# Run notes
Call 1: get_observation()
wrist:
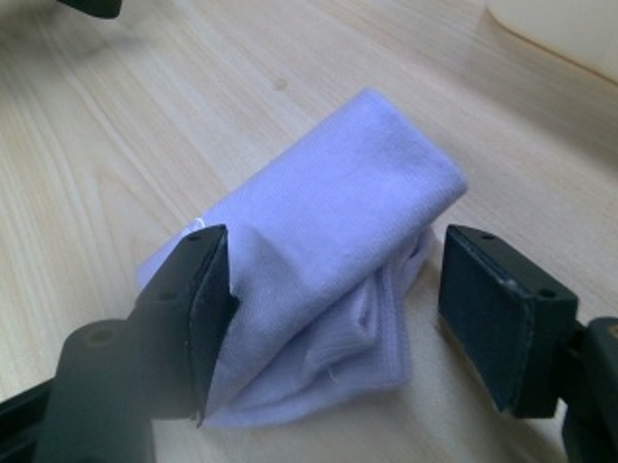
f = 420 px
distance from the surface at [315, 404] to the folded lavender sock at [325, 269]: 45 mm.
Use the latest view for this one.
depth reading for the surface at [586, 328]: 64 mm.
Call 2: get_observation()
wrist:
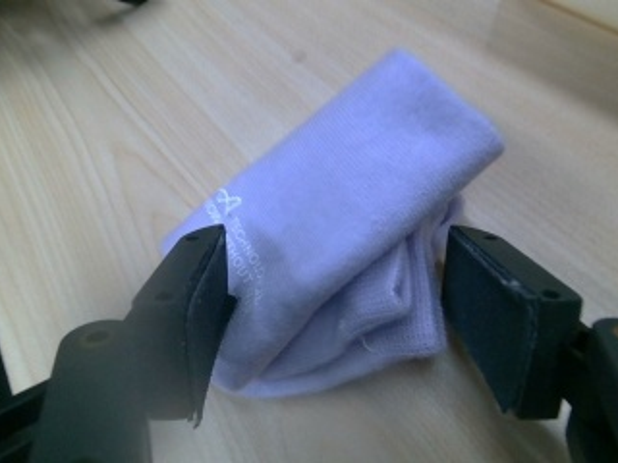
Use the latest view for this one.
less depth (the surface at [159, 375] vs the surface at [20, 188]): The surface at [159, 375].
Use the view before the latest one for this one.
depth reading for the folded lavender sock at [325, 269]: 85 mm.
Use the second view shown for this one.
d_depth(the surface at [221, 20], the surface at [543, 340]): 122 mm.
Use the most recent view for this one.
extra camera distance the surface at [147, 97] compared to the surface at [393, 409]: 74 mm.
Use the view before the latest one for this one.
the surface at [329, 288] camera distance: 84 mm.
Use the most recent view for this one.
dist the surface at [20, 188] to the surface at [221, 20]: 115 mm.
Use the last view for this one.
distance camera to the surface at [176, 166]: 157 mm.
